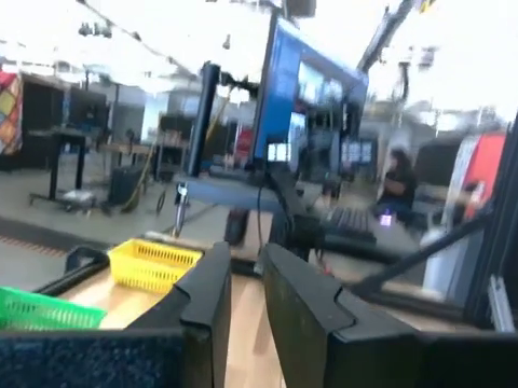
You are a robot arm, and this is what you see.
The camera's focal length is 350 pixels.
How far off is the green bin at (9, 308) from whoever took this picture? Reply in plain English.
Looks like 43.1 centimetres.
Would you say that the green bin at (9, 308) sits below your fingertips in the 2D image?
Yes.
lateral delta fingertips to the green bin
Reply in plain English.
Just about 27.0 centimetres left.
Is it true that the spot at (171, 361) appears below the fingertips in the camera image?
Yes.
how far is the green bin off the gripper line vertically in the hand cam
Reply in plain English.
22.2 centimetres down in the wrist view.
